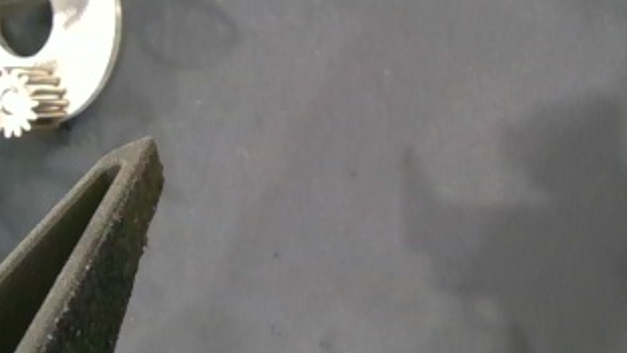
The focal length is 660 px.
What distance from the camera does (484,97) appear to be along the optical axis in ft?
1.109

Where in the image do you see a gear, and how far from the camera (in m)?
[21, 97], 0.401 m

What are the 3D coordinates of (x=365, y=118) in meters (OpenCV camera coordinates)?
(0.029, -0.032, 0.362)

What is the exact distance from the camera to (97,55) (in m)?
0.408

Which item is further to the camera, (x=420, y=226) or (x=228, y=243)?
(x=228, y=243)

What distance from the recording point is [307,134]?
0.375 metres

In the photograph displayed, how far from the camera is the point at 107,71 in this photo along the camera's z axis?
1.353ft

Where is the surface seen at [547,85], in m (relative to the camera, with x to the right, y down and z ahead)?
(0.119, -0.046, 0.326)

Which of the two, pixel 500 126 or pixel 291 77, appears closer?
pixel 500 126

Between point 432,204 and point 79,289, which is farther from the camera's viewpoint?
point 432,204

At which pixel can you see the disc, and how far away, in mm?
[81,17], 408 mm

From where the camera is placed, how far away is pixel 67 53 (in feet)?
1.362

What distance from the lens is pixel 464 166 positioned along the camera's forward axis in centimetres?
34.6

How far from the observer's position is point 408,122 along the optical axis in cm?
35.4

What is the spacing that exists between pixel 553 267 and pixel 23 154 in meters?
0.343

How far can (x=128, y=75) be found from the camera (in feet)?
1.350

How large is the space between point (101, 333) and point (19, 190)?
390mm

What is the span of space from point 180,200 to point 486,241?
0.187 meters
